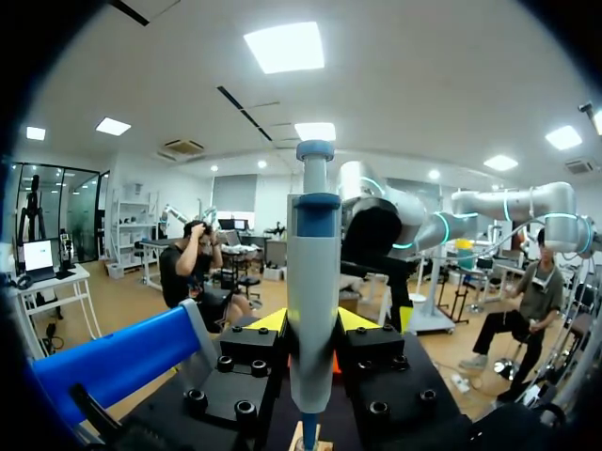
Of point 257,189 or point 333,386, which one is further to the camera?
point 257,189

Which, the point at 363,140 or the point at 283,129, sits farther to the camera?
the point at 363,140

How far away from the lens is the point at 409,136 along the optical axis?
2634 mm

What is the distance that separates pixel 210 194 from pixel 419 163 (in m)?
6.035

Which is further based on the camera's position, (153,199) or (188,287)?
(153,199)

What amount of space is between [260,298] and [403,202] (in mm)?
2820

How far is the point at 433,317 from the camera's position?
1.975 metres

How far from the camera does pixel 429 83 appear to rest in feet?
4.244

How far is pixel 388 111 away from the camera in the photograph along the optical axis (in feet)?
6.735

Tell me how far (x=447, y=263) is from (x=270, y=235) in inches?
143.93

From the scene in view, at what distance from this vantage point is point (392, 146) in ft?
10.384

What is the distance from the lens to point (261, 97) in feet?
6.272

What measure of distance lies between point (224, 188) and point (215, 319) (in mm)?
5159

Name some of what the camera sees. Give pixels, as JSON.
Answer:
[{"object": "pipette", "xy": [312, 283]}]

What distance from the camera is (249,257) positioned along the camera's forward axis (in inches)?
90.41

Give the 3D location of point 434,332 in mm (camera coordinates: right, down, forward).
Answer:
(1431, 1124, 1792)

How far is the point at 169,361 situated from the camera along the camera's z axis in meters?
0.166

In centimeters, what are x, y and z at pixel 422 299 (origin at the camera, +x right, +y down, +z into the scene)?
(182.7, 104.3, 276.9)
